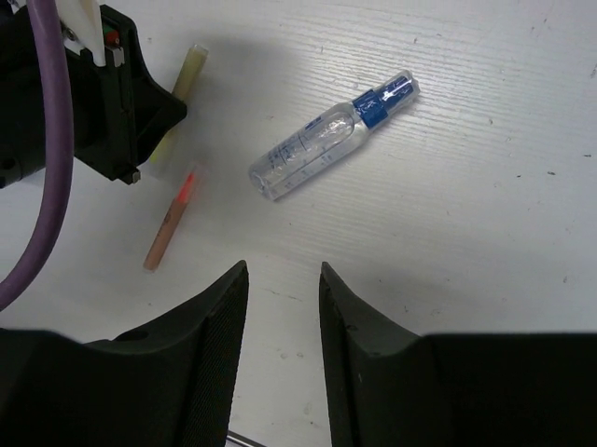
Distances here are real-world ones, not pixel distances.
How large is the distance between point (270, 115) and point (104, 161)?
0.411 feet

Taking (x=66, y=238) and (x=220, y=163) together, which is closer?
(x=220, y=163)

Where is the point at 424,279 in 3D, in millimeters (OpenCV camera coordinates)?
(95, 38, 274)

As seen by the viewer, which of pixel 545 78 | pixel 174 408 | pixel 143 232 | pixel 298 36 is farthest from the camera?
pixel 143 232

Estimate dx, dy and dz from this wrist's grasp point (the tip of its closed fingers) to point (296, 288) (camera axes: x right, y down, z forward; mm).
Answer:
(4, 33, 157)

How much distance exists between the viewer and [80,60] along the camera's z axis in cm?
18.2

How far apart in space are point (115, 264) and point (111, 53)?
0.236 meters

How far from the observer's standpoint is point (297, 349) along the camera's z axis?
1.039 ft

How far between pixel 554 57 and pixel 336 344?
24.9cm

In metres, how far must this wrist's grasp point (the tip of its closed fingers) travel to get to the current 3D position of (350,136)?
0.135

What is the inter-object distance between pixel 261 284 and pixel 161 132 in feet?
0.483

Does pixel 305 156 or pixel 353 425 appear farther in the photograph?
pixel 305 156

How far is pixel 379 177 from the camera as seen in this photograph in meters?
0.271

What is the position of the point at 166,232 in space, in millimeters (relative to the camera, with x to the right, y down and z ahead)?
(-120, 3, 331)

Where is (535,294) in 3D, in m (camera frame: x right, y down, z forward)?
(0.166, 0.046, 0.253)

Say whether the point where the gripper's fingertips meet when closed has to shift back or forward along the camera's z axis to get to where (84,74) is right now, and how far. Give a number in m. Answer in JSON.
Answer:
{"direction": "forward", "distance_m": 0.037}

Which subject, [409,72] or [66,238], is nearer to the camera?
[409,72]

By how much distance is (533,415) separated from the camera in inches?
1.15

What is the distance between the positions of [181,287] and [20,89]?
210 millimetres

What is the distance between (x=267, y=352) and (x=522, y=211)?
232 mm

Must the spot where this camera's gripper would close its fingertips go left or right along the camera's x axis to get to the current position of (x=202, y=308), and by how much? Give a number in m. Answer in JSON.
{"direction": "left", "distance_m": 0.018}

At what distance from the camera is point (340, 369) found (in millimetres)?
73

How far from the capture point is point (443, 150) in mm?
255

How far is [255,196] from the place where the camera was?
0.996 ft

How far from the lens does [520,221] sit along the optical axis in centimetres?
24.7

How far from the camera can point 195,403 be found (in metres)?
0.073

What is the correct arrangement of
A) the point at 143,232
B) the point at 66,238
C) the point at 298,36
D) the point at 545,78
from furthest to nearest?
the point at 66,238
the point at 143,232
the point at 298,36
the point at 545,78
